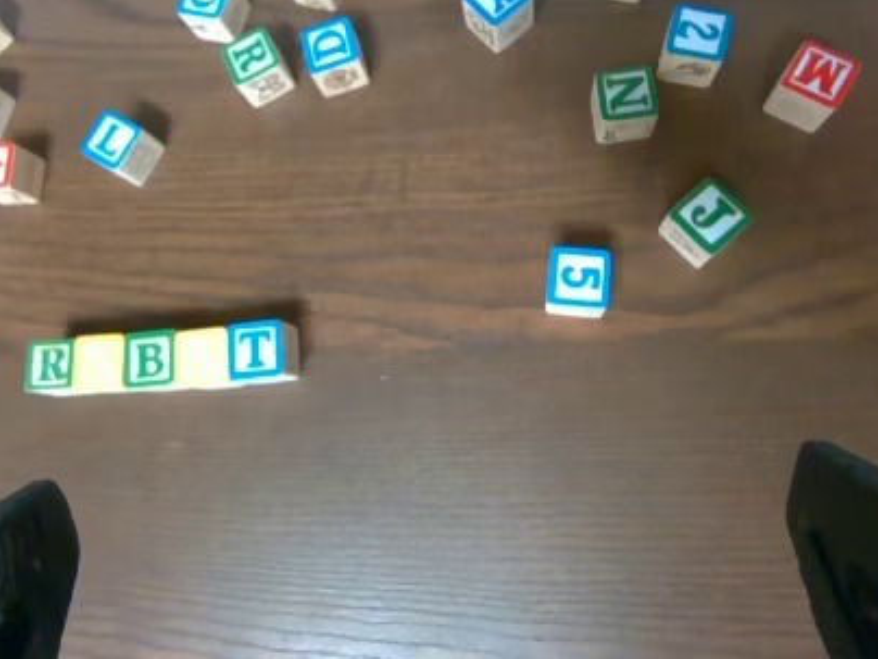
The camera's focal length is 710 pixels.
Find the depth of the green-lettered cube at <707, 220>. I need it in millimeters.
353 millimeters.

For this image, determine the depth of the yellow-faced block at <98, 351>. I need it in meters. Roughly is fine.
I'd say 0.39 meters.

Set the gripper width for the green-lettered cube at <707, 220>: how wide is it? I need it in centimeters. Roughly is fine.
Around 4 centimeters, I'd say.

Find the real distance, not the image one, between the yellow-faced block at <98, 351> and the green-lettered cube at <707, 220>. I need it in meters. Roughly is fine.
approx 0.33 meters

